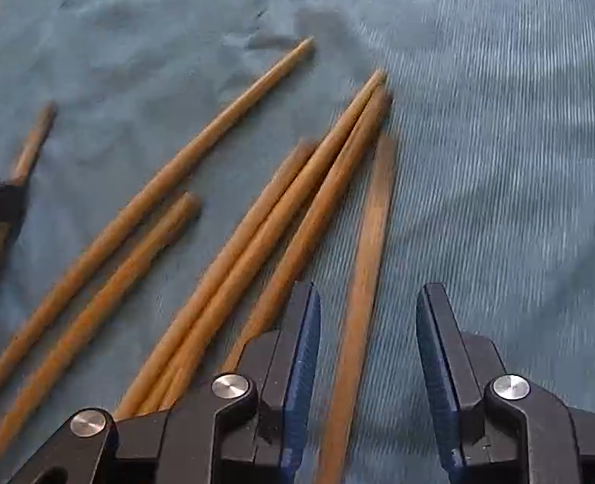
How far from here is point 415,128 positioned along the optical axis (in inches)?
6.01

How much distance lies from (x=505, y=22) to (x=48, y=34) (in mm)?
271

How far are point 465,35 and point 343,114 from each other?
56 mm

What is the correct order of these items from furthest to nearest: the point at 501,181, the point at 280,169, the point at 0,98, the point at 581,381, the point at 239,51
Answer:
1. the point at 0,98
2. the point at 239,51
3. the point at 280,169
4. the point at 501,181
5. the point at 581,381

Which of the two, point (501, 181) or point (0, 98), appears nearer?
point (501, 181)

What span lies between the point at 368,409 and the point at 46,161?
0.189m

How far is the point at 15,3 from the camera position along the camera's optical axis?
0.977ft

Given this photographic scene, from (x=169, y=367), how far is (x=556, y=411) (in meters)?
0.121

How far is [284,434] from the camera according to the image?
8.1 centimetres

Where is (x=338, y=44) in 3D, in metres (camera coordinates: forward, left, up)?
(0.173, -0.015, 0.077)

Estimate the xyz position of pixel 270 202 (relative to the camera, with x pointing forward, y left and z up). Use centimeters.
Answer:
(16.0, 0.9, 1.3)

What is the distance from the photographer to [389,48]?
0.542 ft

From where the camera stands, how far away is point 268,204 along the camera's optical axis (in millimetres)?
160

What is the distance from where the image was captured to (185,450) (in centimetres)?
7.1

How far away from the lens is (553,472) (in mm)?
59

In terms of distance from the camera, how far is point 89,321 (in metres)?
0.172

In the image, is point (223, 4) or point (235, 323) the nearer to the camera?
point (235, 323)

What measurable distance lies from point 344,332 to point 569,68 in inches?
4.66

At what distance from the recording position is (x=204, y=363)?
15.4cm

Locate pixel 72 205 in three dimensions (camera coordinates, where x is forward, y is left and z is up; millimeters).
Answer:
(198, 103, 13)

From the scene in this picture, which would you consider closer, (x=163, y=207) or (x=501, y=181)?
(x=501, y=181)

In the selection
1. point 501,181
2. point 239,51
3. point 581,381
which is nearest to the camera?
point 581,381

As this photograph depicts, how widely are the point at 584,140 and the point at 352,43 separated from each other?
0.095 metres
